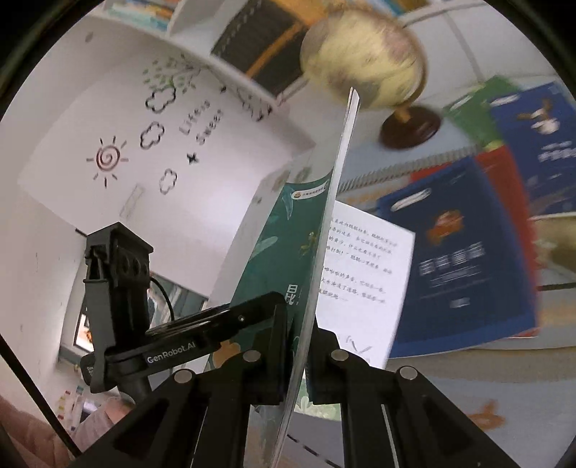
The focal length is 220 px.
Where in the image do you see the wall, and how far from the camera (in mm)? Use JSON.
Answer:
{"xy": [202, 122], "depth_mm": 1473}

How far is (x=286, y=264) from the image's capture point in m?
0.16

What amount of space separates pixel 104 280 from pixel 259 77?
57.0 cm

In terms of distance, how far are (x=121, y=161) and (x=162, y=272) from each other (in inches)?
33.96

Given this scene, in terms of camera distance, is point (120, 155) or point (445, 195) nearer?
point (445, 195)

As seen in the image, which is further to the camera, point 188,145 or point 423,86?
point 188,145

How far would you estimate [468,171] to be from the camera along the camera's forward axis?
0.19 meters

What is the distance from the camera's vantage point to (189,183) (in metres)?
1.43

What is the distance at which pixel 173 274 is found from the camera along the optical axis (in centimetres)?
139.9

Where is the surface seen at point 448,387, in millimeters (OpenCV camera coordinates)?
(144, 122, 138)

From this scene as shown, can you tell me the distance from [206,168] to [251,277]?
161.0 centimetres

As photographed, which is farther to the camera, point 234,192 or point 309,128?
point 234,192

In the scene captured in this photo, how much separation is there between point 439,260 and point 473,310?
66mm

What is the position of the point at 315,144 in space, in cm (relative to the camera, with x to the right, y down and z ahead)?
(7.4, -33.0, 60.4)

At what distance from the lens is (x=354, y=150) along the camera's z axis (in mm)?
428

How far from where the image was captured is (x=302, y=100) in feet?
1.50

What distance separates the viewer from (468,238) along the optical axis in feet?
0.57

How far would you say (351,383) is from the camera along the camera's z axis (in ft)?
0.21
